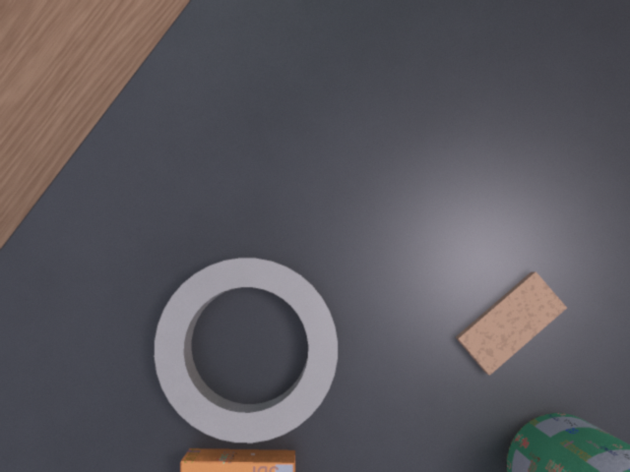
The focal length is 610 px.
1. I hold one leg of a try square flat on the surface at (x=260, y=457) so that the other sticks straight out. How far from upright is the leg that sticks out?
about 90 deg
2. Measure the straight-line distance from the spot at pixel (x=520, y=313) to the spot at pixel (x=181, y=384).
about 21.6 cm
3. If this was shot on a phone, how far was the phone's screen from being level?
about 3 deg
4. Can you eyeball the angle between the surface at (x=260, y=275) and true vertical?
about 90 deg
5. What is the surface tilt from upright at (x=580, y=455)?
about 0 deg
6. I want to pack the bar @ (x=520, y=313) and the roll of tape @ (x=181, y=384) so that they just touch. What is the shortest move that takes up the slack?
about 7.7 cm
